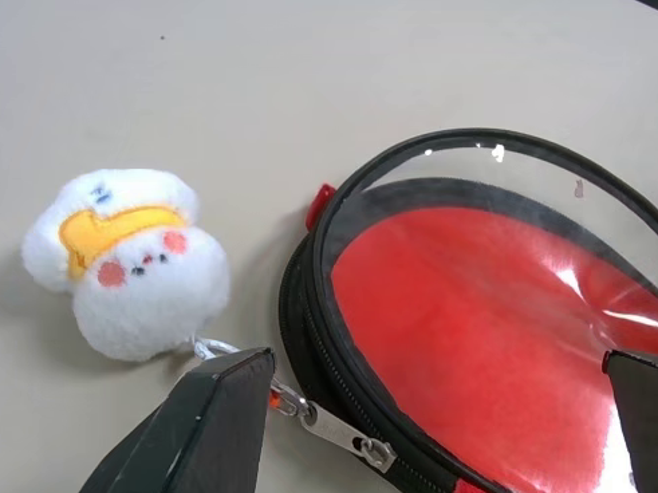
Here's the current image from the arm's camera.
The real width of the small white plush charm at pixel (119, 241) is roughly 0.061 meters.
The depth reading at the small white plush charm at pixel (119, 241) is 0.158 meters.
